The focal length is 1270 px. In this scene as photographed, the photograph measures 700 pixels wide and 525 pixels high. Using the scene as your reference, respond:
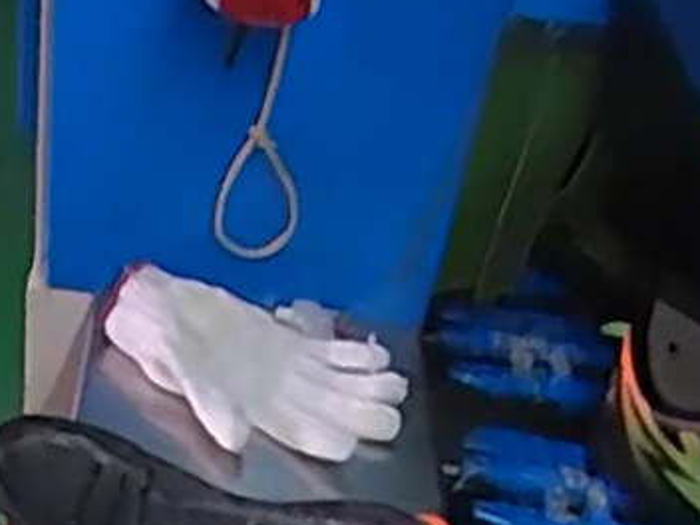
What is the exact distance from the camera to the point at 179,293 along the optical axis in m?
0.86

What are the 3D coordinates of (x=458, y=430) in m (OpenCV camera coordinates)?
(0.071, 0.115, 0.901)

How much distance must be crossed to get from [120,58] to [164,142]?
65 mm

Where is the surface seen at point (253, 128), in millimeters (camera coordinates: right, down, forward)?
(-64, -88, 841)

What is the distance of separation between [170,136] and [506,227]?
306 mm

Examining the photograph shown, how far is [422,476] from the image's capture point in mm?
851

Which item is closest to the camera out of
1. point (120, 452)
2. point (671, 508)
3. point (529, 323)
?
point (120, 452)

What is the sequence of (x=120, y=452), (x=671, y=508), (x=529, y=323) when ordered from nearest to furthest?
1. (x=120, y=452)
2. (x=671, y=508)
3. (x=529, y=323)

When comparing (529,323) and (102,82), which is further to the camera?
(529,323)

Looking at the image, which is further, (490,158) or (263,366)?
(490,158)

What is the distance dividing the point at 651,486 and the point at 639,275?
0.588 feet

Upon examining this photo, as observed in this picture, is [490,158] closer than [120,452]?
No

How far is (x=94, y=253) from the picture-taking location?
35.74 inches

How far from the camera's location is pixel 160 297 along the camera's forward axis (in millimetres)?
843

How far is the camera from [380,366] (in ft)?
2.84

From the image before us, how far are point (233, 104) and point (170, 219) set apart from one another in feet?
0.34

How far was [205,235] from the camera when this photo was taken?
897 mm

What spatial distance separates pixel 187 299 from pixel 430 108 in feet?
0.92

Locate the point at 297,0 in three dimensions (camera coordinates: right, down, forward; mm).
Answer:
(-31, -145, 713)

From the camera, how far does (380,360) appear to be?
870 mm

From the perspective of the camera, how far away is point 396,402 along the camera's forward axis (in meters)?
0.84

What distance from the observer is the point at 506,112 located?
958 mm

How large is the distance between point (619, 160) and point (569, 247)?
0.378ft
